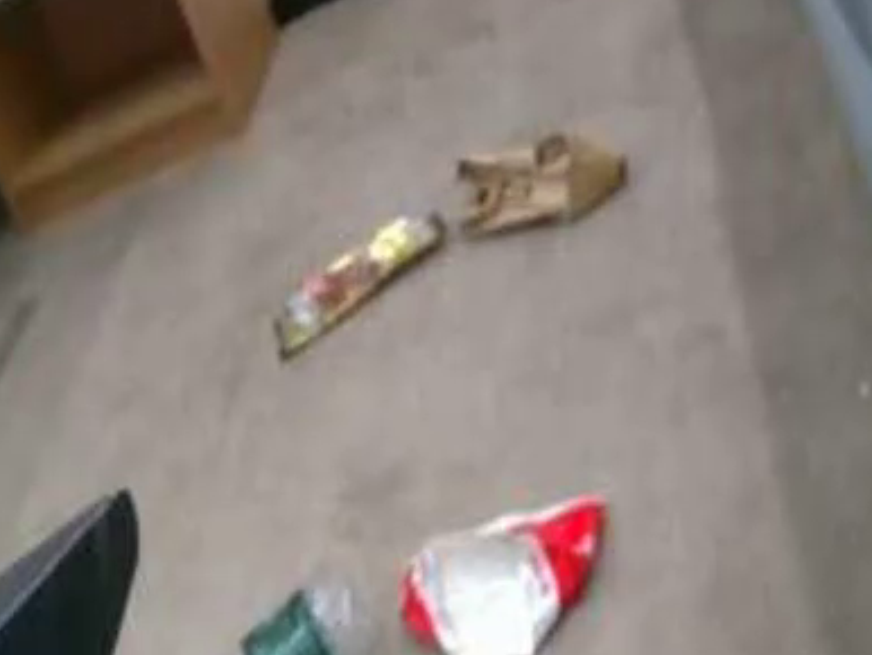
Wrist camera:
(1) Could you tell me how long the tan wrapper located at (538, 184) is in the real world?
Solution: It's about 173 millimeters long.
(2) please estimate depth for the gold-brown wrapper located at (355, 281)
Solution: Somewhere near 1203 millimeters.
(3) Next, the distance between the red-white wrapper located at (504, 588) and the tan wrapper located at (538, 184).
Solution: Looks like 424 millimeters.
